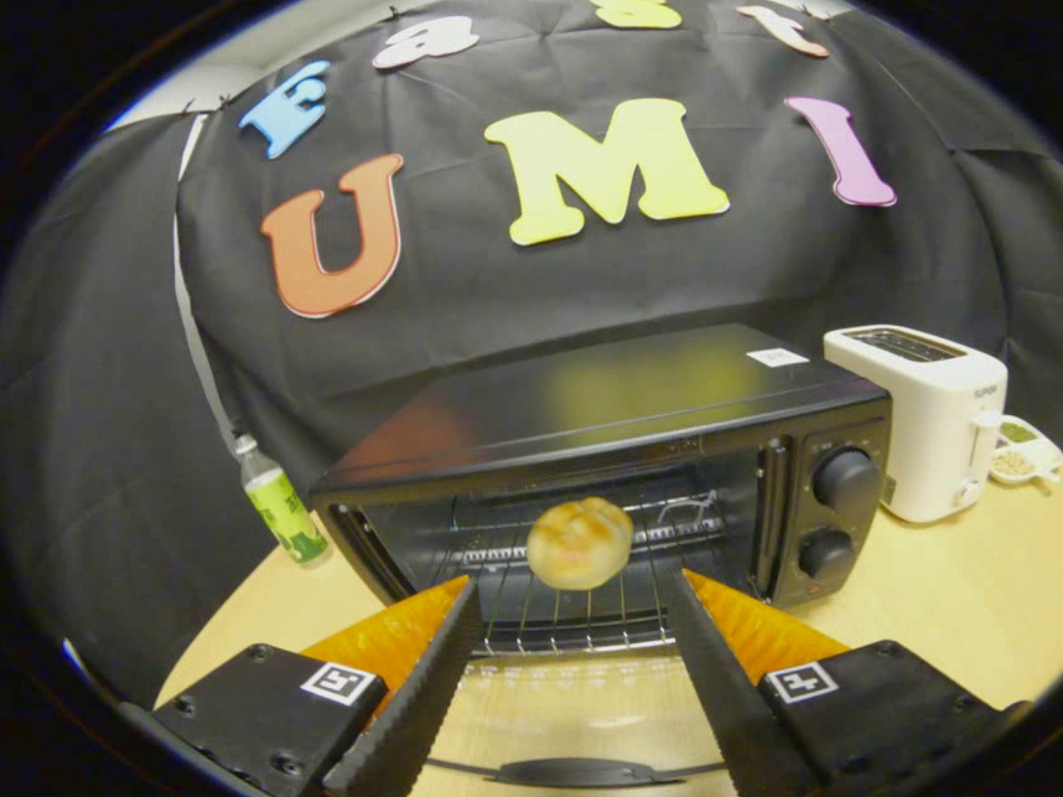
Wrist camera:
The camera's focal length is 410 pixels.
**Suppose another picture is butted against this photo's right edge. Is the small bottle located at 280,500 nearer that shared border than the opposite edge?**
no

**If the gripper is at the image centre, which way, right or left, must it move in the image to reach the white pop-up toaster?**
right

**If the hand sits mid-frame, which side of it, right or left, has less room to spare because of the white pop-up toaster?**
right

